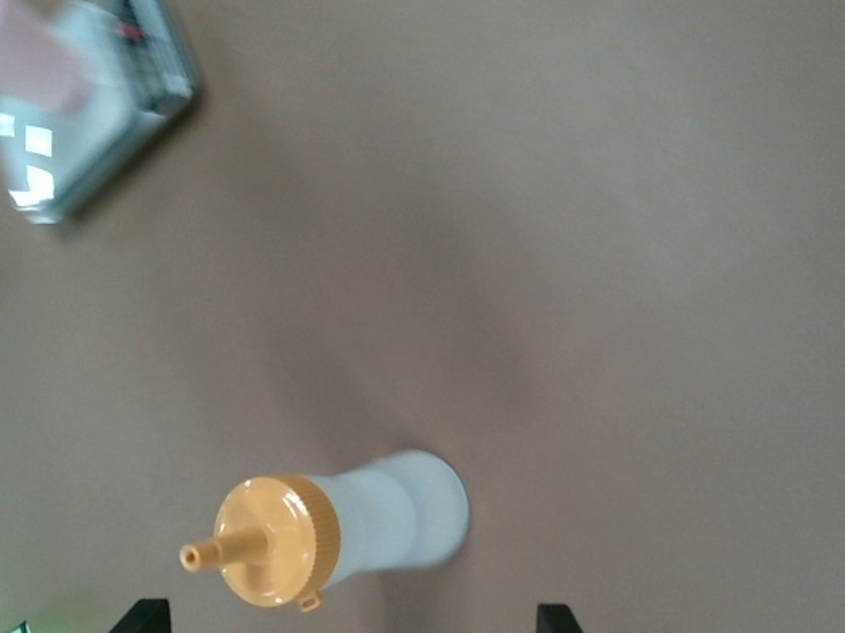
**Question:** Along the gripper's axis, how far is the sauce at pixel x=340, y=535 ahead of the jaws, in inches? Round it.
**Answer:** I'd say 4 in.

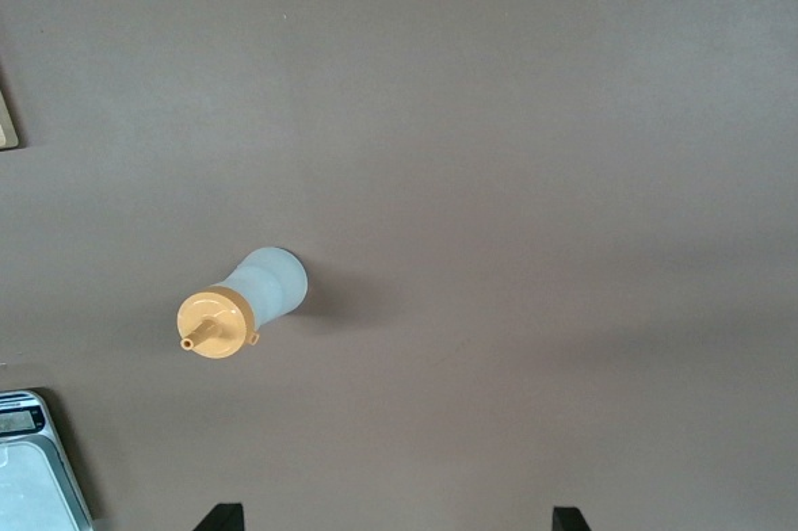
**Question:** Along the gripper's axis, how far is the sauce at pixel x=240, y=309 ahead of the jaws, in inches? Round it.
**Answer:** I'd say 9 in.

